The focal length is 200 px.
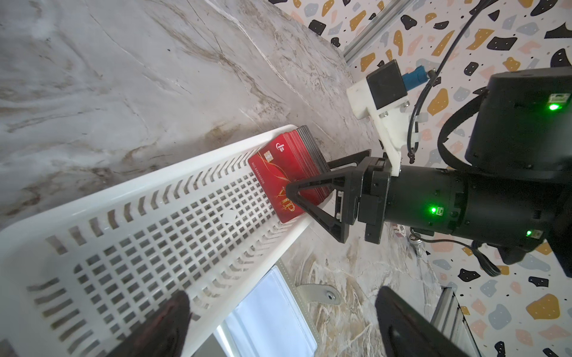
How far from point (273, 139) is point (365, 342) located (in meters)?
0.280

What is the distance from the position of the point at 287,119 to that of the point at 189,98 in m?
0.151

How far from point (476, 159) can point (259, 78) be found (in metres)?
0.282

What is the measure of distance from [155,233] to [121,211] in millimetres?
29

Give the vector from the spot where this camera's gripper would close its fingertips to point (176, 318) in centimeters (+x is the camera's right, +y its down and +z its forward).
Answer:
(-4.3, 0.0, -1.3)

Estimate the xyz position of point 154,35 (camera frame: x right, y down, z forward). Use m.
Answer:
(-0.142, -0.156, 0.222)

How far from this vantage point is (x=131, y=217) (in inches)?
6.09

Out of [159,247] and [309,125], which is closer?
[159,247]

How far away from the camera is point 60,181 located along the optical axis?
13.7cm

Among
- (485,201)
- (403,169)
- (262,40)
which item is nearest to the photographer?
(485,201)

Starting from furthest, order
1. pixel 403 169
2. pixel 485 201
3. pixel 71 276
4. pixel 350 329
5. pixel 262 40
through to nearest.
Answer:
1. pixel 262 40
2. pixel 350 329
3. pixel 403 169
4. pixel 485 201
5. pixel 71 276

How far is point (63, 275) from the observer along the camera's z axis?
0.408 feet

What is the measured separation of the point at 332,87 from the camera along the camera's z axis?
1.599 ft

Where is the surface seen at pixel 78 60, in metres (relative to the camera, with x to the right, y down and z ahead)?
(-0.171, -0.099, 0.168)

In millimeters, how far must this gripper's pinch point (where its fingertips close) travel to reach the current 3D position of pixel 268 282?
125

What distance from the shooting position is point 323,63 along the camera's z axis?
0.504 meters

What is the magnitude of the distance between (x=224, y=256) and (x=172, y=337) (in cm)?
11.1

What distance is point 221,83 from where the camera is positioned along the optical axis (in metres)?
0.260

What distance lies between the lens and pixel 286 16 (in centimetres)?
45.8

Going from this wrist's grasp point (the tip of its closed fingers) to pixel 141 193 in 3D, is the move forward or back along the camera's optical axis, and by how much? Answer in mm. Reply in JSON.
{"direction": "forward", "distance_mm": 38}

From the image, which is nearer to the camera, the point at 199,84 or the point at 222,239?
the point at 222,239

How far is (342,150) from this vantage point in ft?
1.354

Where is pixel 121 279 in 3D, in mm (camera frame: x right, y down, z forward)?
(-113, 61, 140)

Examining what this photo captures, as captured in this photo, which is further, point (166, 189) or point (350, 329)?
point (350, 329)

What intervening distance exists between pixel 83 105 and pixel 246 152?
0.134 metres

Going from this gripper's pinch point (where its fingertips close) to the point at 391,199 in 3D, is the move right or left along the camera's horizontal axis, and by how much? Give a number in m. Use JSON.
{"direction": "right", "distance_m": 0.098}

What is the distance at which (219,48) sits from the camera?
0.280m
